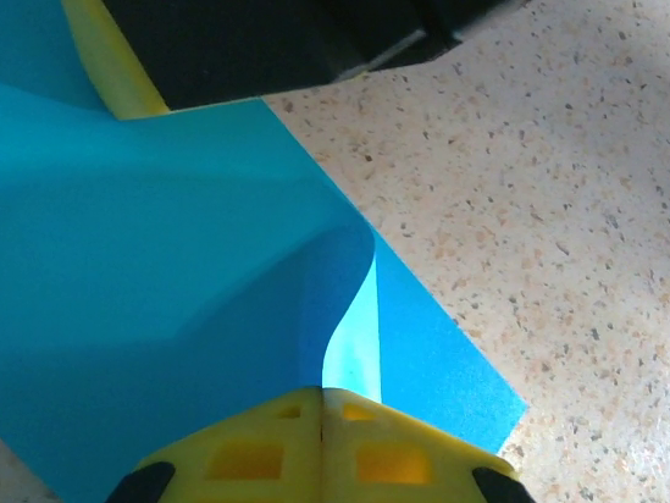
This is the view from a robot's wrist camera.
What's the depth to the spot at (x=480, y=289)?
14.7 cm.
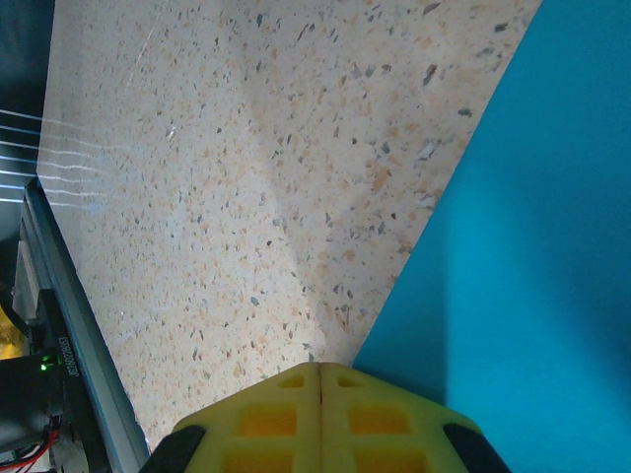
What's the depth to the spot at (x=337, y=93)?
10.1 cm.
